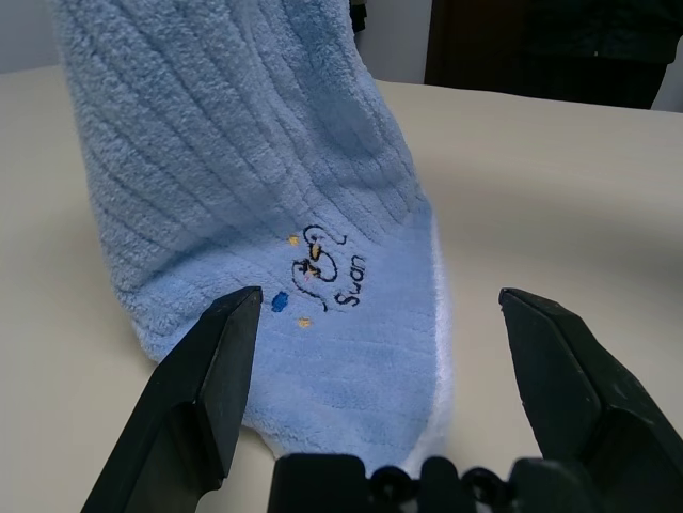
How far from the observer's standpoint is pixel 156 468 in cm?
6.5

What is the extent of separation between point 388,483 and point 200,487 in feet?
0.14

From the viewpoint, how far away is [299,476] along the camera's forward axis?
2.36 inches

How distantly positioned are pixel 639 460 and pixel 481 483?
2.8cm

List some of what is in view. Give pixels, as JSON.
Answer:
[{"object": "towel", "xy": [320, 266]}]

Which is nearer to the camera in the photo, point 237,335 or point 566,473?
point 566,473

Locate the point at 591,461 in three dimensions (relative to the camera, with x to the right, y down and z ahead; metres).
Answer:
(0.045, 0.036, 0.075)

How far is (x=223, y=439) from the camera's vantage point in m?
0.08

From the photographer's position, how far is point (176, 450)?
72 millimetres

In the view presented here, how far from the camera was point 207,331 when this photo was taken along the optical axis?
0.289 ft

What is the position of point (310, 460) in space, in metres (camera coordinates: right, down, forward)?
(-0.005, 0.030, 0.062)

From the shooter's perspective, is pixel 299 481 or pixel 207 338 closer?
pixel 299 481

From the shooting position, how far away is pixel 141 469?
6.0 centimetres

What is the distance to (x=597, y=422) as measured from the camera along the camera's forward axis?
72 mm

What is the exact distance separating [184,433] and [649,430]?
7.7cm

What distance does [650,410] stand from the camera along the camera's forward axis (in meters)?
0.07
